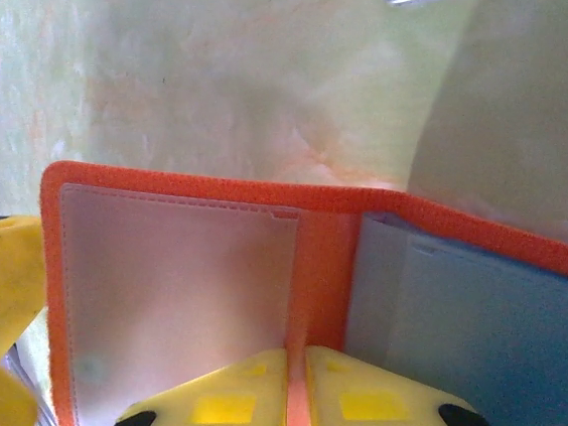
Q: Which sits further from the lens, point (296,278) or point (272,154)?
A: Point (272,154) is further.
